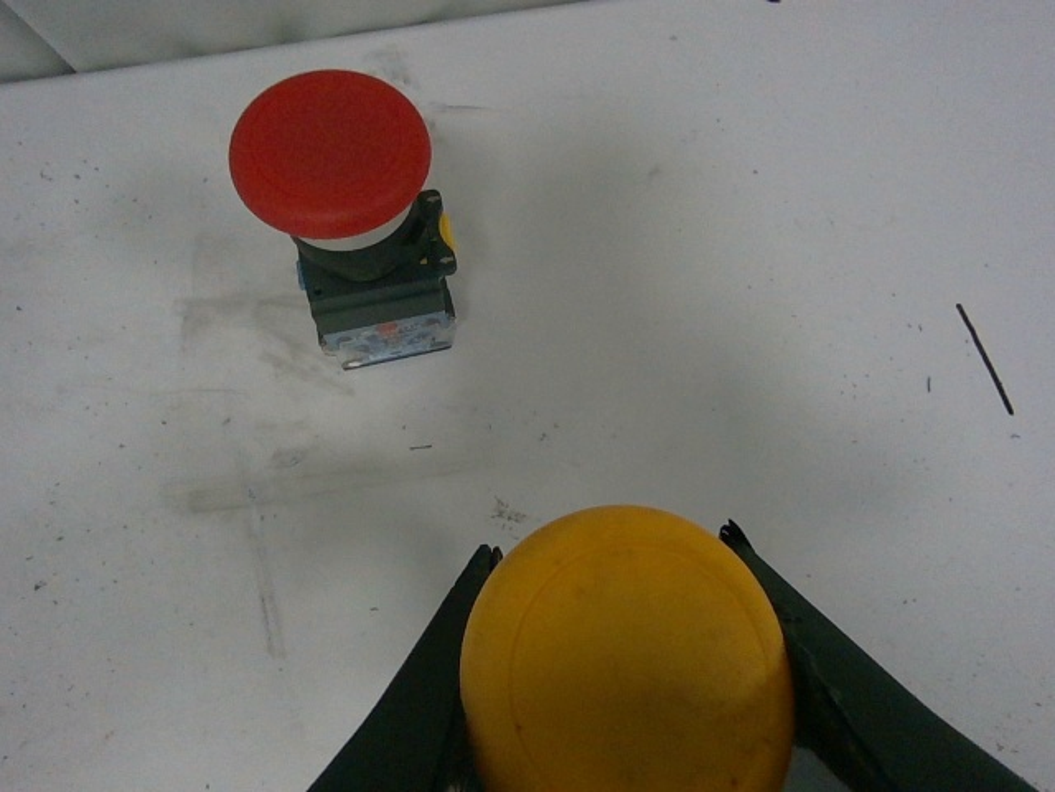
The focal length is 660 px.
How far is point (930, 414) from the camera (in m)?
0.194
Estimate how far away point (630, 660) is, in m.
0.068
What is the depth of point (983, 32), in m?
0.244
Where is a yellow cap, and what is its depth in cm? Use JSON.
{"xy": [623, 660], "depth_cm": 6.8}
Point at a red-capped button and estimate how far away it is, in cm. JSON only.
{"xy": [332, 149], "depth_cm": 12.7}
